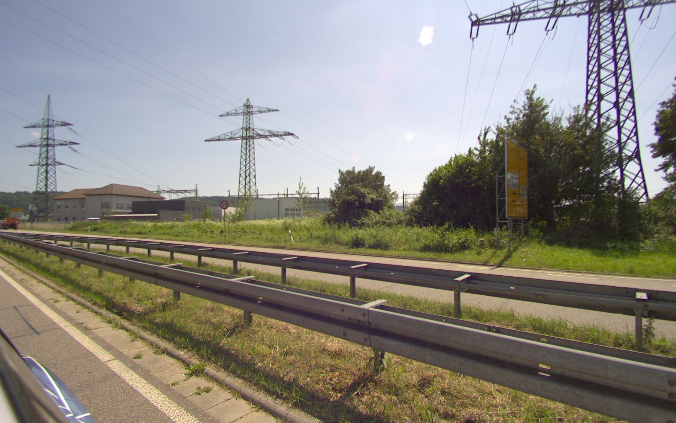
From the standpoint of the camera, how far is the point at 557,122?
20.8m

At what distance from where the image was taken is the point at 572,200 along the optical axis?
2122cm

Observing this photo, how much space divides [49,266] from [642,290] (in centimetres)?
1557

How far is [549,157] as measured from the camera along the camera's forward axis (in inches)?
829

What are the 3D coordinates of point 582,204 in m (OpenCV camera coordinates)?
(15.09, -0.36, 21.27)

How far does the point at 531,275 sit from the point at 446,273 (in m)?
2.75

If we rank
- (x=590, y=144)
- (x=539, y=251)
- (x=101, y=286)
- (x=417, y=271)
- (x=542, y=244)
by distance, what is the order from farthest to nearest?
(x=590, y=144) > (x=542, y=244) > (x=539, y=251) > (x=417, y=271) > (x=101, y=286)

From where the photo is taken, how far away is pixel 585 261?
1342cm

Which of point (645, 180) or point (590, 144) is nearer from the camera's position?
point (590, 144)

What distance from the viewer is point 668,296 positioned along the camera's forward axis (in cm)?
760

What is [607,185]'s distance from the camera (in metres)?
19.5

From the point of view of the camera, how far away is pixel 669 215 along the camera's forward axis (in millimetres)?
17780

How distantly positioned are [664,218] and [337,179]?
24.4 m

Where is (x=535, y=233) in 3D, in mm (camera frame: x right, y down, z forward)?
(10764, 1172, 18651)

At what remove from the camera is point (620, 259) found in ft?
42.6

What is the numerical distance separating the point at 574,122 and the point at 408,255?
1356cm

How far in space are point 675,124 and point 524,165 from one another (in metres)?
10.7

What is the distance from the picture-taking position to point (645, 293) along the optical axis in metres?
8.07

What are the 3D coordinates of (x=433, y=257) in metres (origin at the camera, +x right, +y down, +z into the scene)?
(4.53, 2.07, 15.83)

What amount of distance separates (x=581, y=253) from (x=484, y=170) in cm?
980

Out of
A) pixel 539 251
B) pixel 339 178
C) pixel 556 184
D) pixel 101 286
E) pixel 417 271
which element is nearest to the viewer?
pixel 101 286

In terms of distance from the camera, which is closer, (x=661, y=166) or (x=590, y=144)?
(x=590, y=144)

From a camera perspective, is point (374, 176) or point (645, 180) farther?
point (374, 176)
